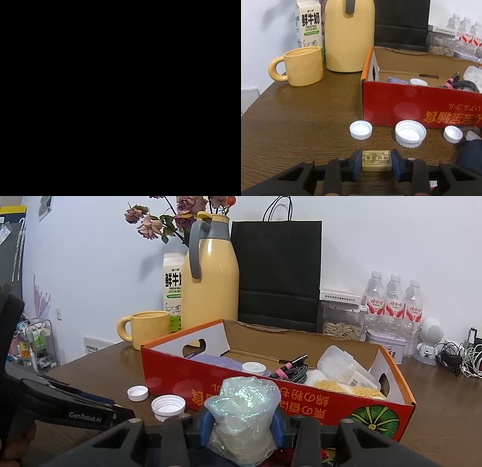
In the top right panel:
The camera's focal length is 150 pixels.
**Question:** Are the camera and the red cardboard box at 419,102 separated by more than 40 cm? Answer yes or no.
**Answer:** No.

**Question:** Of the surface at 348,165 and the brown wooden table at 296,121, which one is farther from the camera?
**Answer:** The brown wooden table at 296,121.

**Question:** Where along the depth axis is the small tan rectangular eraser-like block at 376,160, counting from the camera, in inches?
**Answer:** Approximately 5.7 in.

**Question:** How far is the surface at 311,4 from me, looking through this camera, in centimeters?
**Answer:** Approximately 40.7 cm.

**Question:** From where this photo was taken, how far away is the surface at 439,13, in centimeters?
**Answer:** Approximately 52.9 cm.

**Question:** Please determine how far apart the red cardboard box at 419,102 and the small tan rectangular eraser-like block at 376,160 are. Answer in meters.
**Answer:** Approximately 0.095 m.

